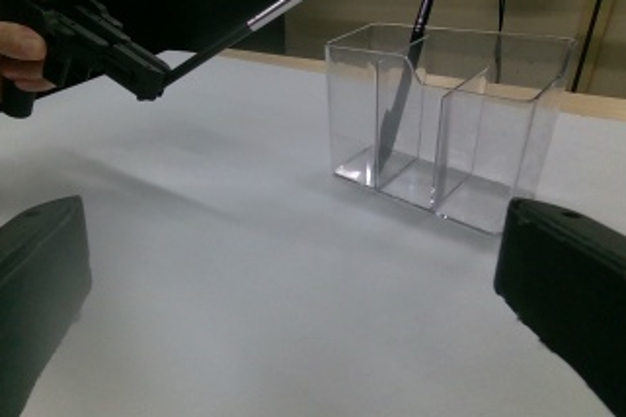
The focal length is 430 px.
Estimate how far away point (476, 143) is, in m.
0.228
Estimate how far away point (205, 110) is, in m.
0.473
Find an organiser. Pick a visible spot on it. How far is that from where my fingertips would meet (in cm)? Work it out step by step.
Where the fingertips would meet: at (286, 207), depth ≈ 11.2 cm
Organiser: at (476, 152), depth ≈ 23.1 cm
Forward = object depth - fingertip depth = 23.1 - 11.2 = 11.9 cm
Right of the fingertips ≈ 11.4 cm
Down from the fingertips ≈ -2.3 cm
Total distance = sqrt(forward^2 + right^2 + down^2) = sqrt(11.9^2 + 11.4^2 + (-2.3)^2) = 16.6 cm
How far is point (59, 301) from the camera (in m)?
0.076
